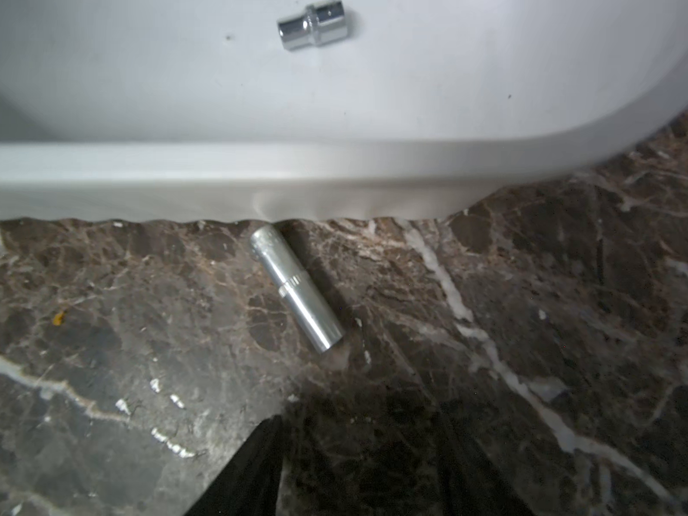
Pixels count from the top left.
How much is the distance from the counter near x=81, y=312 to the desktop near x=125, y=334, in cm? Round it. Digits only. 2
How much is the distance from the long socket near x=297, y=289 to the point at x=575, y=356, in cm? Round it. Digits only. 10
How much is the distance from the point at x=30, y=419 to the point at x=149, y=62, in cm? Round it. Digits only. 13
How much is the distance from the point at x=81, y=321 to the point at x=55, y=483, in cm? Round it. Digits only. 5
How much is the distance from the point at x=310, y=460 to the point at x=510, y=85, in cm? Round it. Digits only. 15
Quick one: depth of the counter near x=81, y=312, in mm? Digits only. 111
